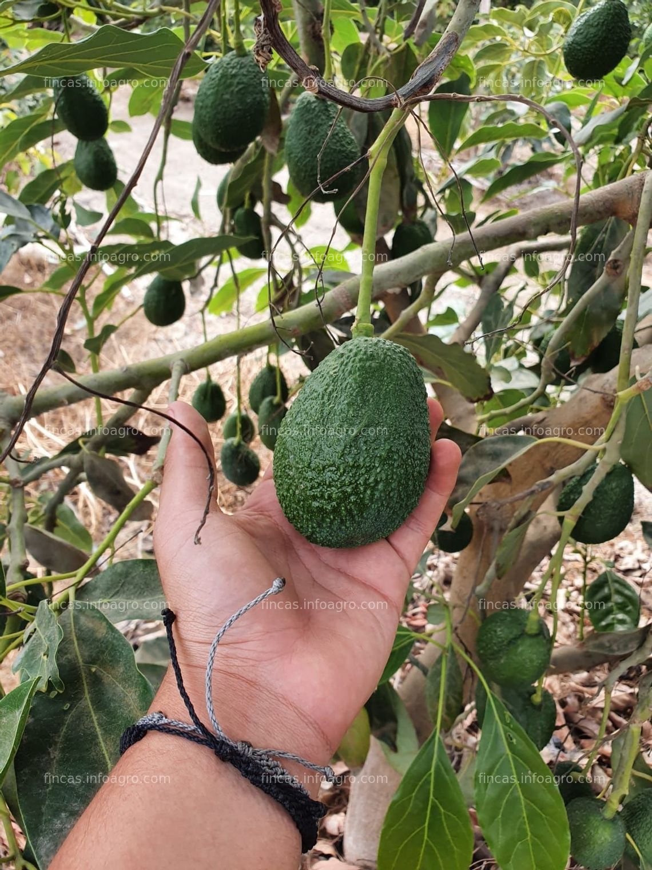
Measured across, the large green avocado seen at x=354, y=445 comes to 0.063 meters.
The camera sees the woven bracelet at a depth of 0.394 meters.
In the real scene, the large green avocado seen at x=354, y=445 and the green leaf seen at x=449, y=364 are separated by 0.150 meters, point to point.
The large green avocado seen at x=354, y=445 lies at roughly 0.400 meters from the camera.
